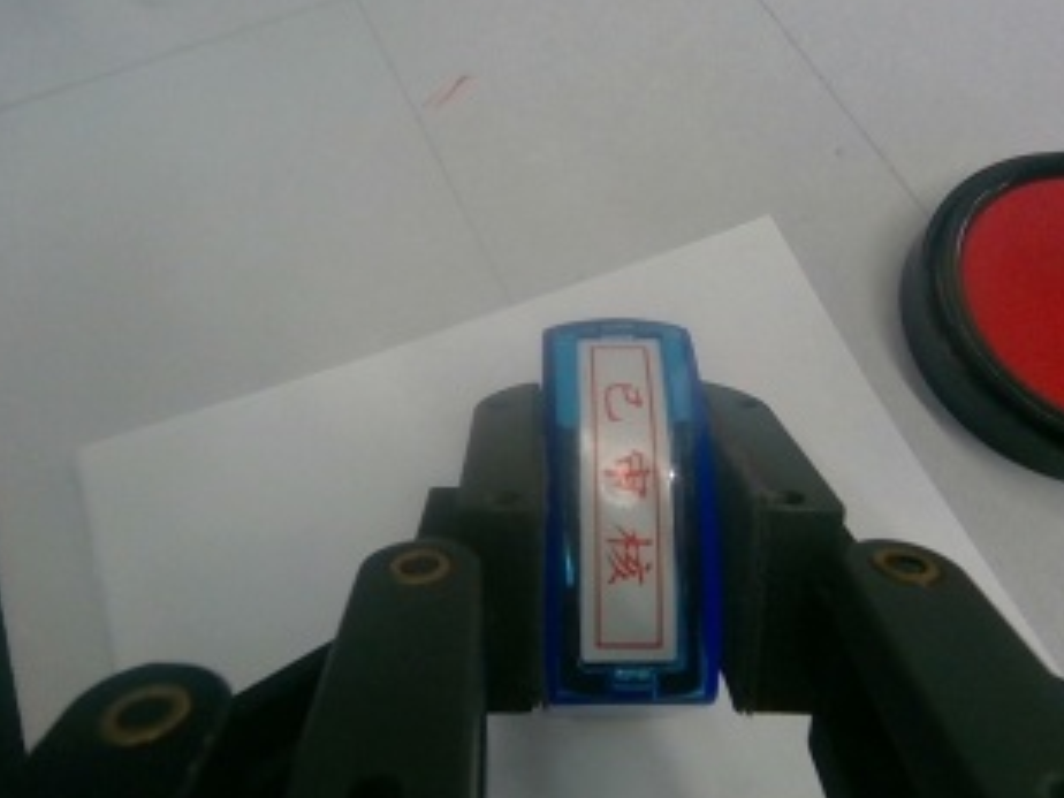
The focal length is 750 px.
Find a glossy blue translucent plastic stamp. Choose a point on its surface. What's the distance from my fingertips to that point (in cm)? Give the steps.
Where the fingertips would meet: at (607, 450), depth ≈ 11.2 cm
Glossy blue translucent plastic stamp: at (633, 647), depth ≈ 8.2 cm
Forward = object depth − fingertip depth = 8.2 − 11.2 = -3.0 cm
Right of the fingertips ≈ 0.1 cm
Down from the fingertips ≈ 2.0 cm
Straight-line distance = √(forward² + right² + down²) = √((-3.0)² + 0.1² + 2.0²) = 3.6 cm
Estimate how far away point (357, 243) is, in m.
0.162
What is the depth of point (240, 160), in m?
0.170
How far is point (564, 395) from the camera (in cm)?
9.1
